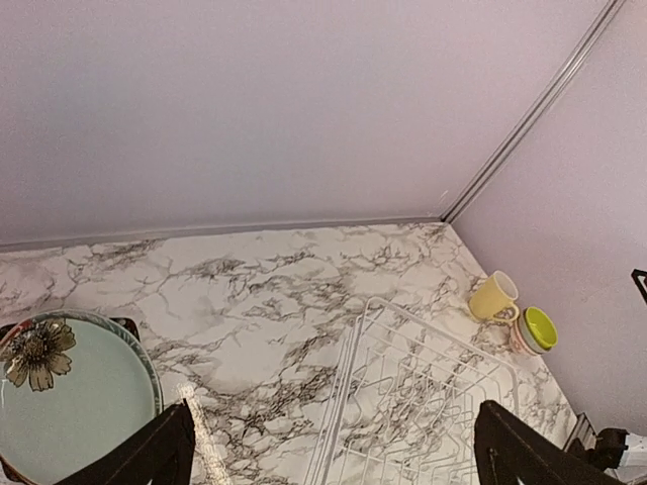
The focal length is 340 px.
Nearer to camera: the spot at pixel (x=319, y=410), or the spot at pixel (x=603, y=175)?
spot at pixel (x=319, y=410)

Could you figure out which of the spot at pixel (x=293, y=37) and the spot at pixel (x=236, y=212) is farther away?
spot at pixel (x=236, y=212)

Report the depth value at the spot at pixel (x=406, y=413). (in centimeters) Just the number.
49.5

